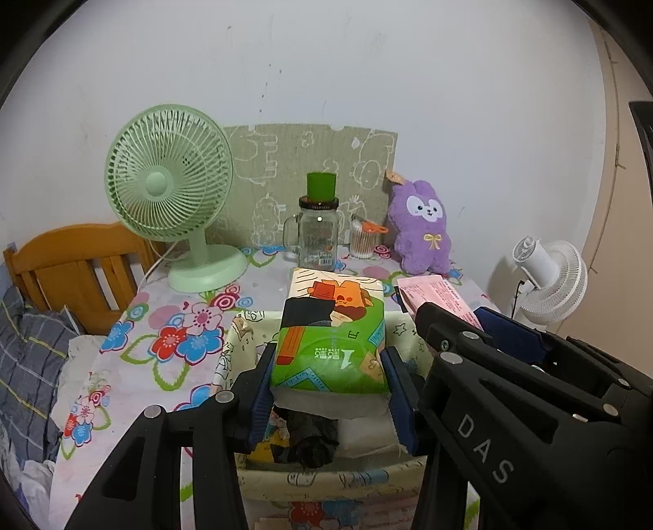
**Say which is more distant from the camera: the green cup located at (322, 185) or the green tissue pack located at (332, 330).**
green cup

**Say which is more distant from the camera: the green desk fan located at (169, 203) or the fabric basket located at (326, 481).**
green desk fan

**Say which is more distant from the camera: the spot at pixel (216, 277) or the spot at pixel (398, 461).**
spot at pixel (216, 277)

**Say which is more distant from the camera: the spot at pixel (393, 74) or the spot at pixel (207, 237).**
spot at pixel (207, 237)

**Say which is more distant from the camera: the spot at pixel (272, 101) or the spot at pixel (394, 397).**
spot at pixel (272, 101)

